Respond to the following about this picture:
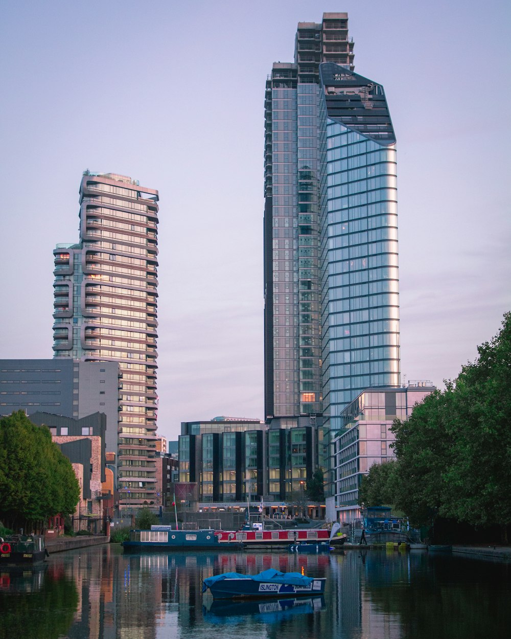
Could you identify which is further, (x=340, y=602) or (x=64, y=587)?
(x=64, y=587)

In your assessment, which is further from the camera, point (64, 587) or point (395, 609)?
point (64, 587)

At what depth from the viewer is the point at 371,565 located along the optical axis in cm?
6956

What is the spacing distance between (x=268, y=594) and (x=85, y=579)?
18.2 meters

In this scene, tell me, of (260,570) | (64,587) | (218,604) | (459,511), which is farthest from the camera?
(459,511)

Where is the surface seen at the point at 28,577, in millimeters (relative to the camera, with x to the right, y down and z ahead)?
(-14919, 16971, 57250)

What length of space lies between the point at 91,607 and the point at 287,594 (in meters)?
9.23

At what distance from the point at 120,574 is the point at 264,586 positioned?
2195 centimetres

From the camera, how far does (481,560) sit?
238 feet

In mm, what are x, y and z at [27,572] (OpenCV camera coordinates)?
(-16140, 17915, 61656)

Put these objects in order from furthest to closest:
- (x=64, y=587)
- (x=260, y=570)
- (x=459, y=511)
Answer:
(x=459, y=511) > (x=260, y=570) > (x=64, y=587)

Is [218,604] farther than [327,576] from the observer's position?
No

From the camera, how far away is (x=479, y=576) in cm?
5206

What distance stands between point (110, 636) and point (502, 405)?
1593 inches

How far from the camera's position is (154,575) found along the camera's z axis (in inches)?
2356

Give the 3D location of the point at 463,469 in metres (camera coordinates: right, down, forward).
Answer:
(16.60, 11.99, 69.50)

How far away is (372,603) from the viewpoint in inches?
1497

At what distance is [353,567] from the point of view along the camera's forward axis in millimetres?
66125

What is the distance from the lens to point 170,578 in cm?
5650

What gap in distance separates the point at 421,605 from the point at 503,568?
25.2 metres

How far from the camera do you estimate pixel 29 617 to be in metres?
34.0

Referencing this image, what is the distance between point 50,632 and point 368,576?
100 feet

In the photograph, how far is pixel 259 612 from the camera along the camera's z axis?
118 ft
